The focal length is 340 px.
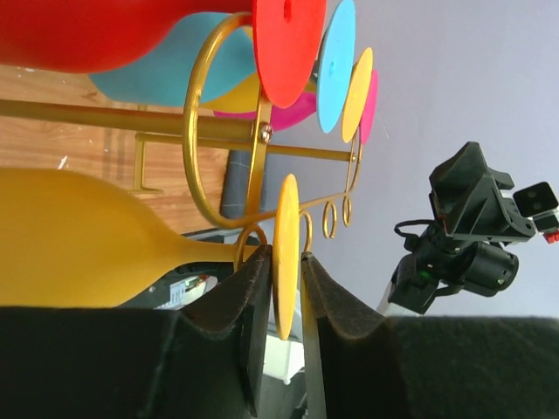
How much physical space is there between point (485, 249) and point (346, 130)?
30.2 centimetres

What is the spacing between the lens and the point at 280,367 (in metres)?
1.929

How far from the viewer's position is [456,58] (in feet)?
2.546

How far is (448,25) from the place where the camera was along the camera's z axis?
2.553ft

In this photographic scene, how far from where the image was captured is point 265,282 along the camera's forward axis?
0.356 ft

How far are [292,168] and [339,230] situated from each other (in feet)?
0.688

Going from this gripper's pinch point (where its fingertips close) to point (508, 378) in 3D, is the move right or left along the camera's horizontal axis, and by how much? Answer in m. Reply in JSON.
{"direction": "right", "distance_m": 0.021}

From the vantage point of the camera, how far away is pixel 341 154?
349 mm

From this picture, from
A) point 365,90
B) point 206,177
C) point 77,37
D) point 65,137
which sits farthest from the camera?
point 206,177

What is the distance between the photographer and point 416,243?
502mm

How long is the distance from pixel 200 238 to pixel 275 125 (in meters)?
0.392

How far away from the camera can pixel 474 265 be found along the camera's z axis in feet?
1.493

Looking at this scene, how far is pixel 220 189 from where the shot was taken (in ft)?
2.471

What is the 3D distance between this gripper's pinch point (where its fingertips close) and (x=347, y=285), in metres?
0.782

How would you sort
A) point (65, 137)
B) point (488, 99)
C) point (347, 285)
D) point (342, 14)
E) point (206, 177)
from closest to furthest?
1. point (342, 14)
2. point (65, 137)
3. point (206, 177)
4. point (488, 99)
5. point (347, 285)

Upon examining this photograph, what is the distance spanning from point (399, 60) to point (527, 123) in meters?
0.318

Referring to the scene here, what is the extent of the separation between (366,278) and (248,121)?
31.26 inches

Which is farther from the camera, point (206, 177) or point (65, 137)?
point (206, 177)

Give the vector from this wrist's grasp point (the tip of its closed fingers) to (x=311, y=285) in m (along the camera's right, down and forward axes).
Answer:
(0.009, 0.003, -0.049)

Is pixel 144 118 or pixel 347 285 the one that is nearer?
pixel 144 118

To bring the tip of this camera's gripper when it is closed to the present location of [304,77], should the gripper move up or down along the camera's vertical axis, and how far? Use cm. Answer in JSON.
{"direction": "up", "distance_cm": 8.0}

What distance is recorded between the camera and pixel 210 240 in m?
0.724

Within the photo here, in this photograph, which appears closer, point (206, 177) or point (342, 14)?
point (342, 14)

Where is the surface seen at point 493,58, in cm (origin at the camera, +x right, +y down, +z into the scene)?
(46.5, -34.4, 74.9)

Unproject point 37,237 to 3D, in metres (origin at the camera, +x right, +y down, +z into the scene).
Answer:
(-0.110, 0.011, 0.150)

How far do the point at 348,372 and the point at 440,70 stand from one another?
89.6 cm

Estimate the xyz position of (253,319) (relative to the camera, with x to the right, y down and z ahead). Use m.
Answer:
(-0.007, 0.024, 0.077)
